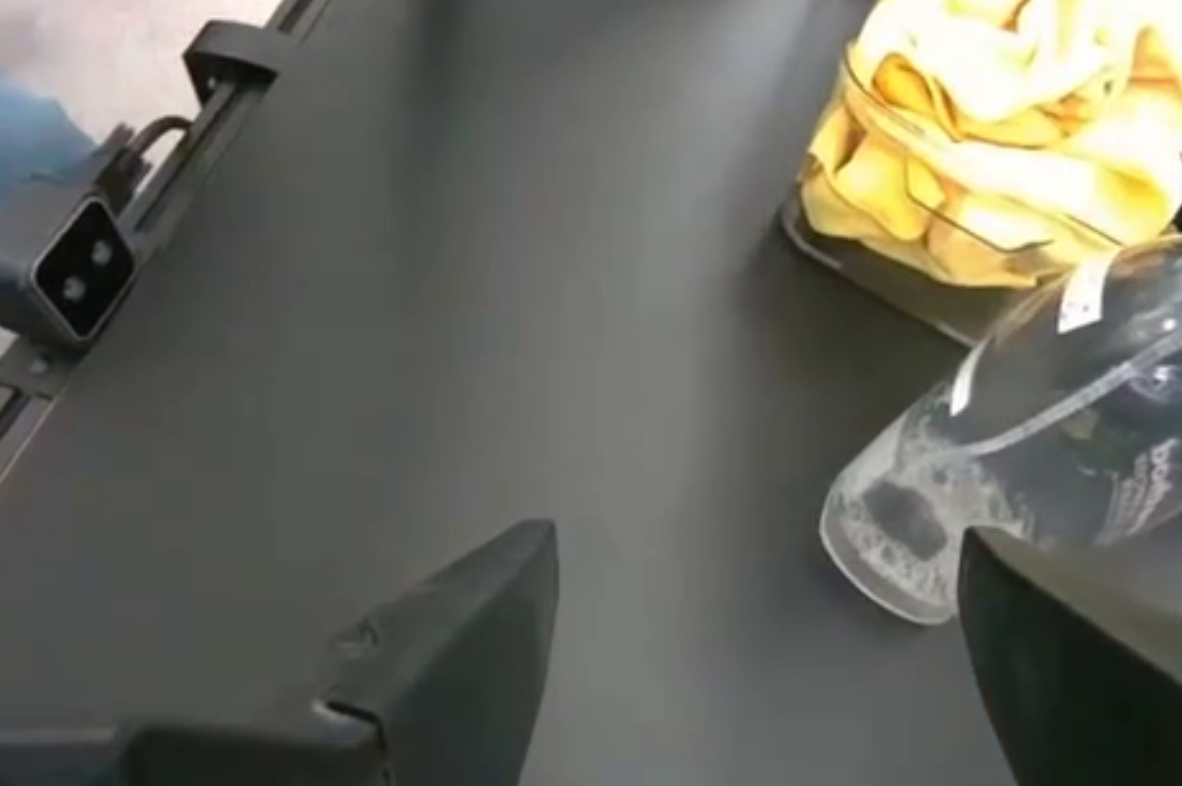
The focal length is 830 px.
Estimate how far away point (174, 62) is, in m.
1.332
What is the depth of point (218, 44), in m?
0.392
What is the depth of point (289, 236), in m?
0.360
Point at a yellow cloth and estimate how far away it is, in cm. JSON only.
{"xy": [1045, 59], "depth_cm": 36.0}
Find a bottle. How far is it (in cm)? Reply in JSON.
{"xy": [1111, 396], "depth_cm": 23.2}
